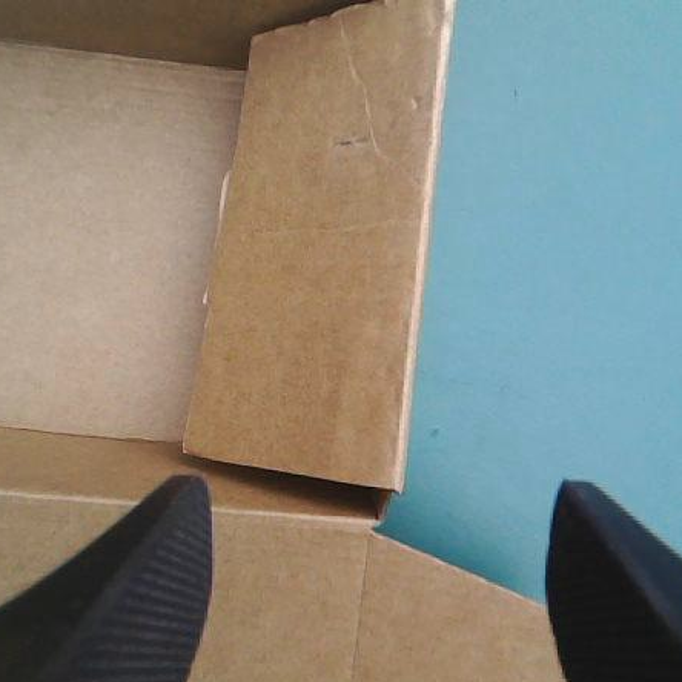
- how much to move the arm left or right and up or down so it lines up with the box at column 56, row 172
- Left by 14.6 cm, up by 1.9 cm
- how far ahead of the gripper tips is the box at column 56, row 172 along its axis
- 24.7 cm
